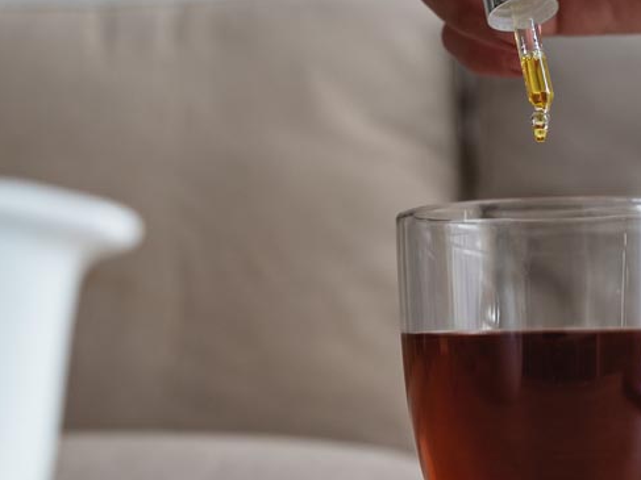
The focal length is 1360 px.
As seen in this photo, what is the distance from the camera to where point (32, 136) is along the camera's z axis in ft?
5.76

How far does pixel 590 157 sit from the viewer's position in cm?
167

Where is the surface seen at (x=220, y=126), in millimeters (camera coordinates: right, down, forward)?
(-128, -144, 1744)

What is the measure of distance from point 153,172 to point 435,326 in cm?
125

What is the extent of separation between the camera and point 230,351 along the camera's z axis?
1.65 meters

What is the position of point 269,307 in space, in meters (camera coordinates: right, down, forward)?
(-0.06, 0.08, 1.66)

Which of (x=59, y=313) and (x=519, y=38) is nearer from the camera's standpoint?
(x=59, y=313)

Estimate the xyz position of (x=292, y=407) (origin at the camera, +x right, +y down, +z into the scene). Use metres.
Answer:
(-0.03, 0.20, 1.61)

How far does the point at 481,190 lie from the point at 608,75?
0.72 ft

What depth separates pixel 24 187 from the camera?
27 centimetres

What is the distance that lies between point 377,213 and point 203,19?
37cm

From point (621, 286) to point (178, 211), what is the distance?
4.15 feet

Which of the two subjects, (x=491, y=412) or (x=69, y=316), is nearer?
(x=69, y=316)

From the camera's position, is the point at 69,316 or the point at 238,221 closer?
the point at 69,316

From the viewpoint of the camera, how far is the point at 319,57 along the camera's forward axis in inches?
69.9

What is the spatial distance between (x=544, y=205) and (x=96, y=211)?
0.24 m

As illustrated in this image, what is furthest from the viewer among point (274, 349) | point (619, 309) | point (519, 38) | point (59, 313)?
point (274, 349)

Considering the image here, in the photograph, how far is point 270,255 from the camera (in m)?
1.68

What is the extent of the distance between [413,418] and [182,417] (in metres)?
1.13

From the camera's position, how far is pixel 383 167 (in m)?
1.73

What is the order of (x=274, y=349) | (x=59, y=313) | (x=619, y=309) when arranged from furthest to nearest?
(x=274, y=349), (x=619, y=309), (x=59, y=313)

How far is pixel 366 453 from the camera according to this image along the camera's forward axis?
146 cm

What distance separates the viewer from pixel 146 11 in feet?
6.06
